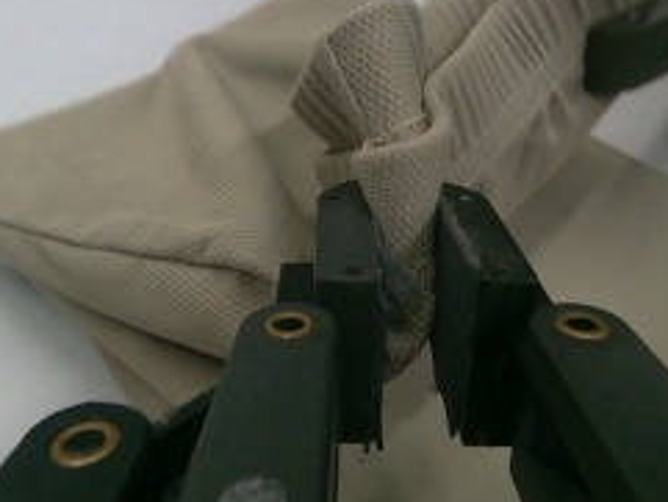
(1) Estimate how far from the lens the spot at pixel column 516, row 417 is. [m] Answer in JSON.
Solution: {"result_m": 0.079}
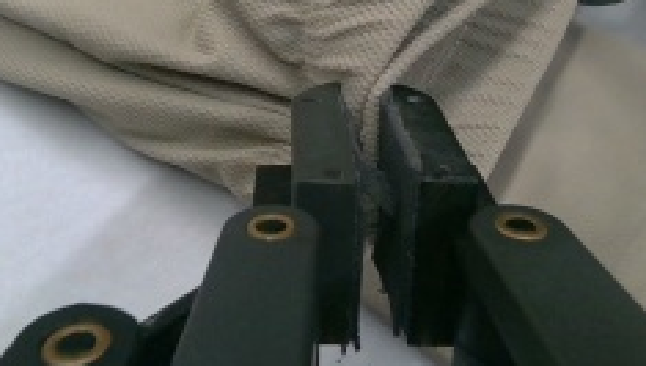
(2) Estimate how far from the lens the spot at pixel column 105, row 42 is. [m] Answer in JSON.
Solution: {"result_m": 0.136}
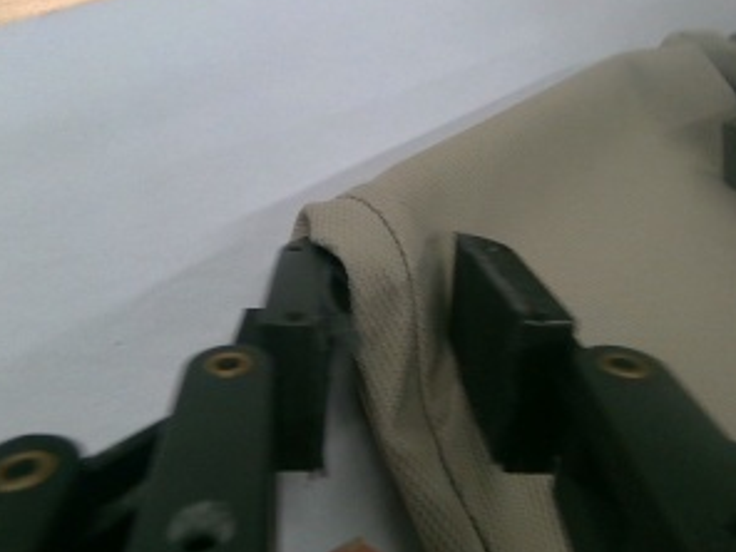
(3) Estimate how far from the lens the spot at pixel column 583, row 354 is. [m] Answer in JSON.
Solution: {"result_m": 0.074}
